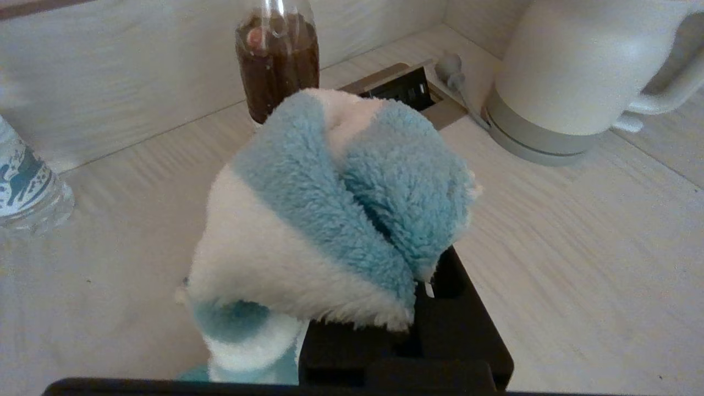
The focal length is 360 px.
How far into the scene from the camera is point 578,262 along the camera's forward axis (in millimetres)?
368

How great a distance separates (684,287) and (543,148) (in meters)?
0.195

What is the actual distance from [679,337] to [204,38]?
56.0cm

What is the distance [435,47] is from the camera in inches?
22.22

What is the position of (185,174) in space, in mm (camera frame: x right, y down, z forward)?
(-182, -31, 387)

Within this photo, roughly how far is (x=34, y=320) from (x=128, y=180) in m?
0.150

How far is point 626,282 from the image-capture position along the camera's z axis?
1.172ft

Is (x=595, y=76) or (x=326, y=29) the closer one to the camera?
(x=595, y=76)

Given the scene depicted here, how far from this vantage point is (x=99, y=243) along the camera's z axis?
0.335 m

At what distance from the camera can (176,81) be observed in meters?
0.401

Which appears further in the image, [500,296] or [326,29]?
[326,29]

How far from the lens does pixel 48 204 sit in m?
0.336

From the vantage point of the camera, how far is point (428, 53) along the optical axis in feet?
1.812

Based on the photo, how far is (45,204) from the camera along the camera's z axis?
0.334m

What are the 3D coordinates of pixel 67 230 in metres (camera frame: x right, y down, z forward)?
(-0.273, 0.026, 0.340)

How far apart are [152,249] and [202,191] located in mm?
76
